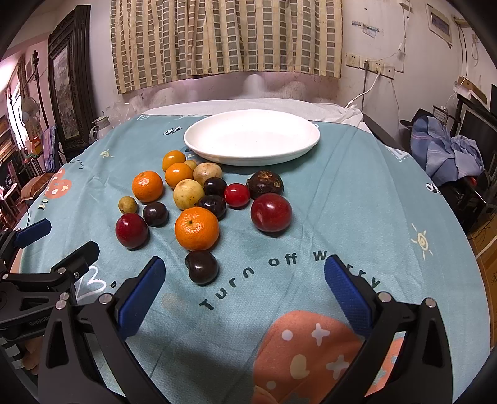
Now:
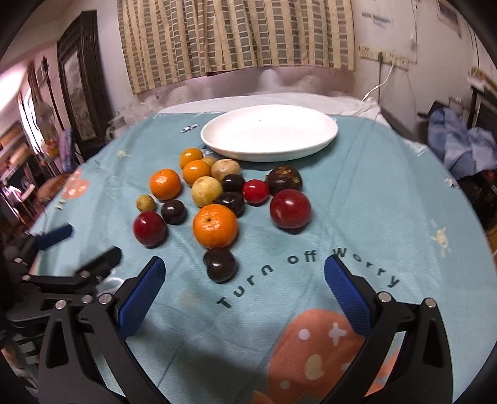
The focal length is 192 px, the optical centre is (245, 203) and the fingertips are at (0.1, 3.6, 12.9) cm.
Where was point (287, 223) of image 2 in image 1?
[268, 227]
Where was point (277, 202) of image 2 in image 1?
[258, 206]
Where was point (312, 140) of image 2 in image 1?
[295, 146]
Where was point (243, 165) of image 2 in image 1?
[224, 169]
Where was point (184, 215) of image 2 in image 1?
[165, 218]
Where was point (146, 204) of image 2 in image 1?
[128, 206]
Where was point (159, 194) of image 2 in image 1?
[141, 196]
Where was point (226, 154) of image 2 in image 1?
[209, 157]
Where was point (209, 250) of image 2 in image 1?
[190, 252]
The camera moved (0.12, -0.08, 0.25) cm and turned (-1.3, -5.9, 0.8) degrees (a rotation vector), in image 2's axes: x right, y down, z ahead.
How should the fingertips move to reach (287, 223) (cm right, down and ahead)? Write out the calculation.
Match in image 1: (268, 227)
Lens distortion: small
Corrected for the turn = (268, 227) rotated by (1.3, 5.9, -0.8) degrees = (289, 223)
Parallax in x = 289 - 287 = 2 px, too small to triangulate
Estimated depth ≈ 17.8 cm
Right of the camera = (x - centre x) · depth / focal length = (287 - 245) · 17.8 / 192 = 3.9 cm
Down from the camera = (y - centre y) · depth / focal length = (223 - 203) · 17.8 / 192 = 1.9 cm
Offset = (right, down, depth) - fingertips = (3.9, 1.9, 17.8) - (0.1, 3.6, 12.9) = (3.8, -1.7, 4.9) cm
If I closed now, would that point be between the fingertips? no
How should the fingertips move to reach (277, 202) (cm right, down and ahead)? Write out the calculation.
Match in image 1: (258, 206)
Lens distortion: small
Corrected for the turn = (258, 206) rotated by (1.3, 5.9, -0.8) degrees = (278, 201)
Parallax in x = 278 - 277 = 1 px, too small to triangulate
Estimated depth ≈ 18.2 cm
Right of the camera = (x - centre x) · depth / focal length = (277 - 245) · 18.2 / 192 = 3.0 cm
Down from the camera = (y - centre y) · depth / focal length = (202 - 203) · 18.2 / 192 = -0.1 cm
Offset = (right, down, depth) - fingertips = (3.0, -0.1, 18.2) - (0.1, 3.6, 12.9) = (2.9, -3.7, 5.3) cm
If I closed now, would that point be between the fingertips? no
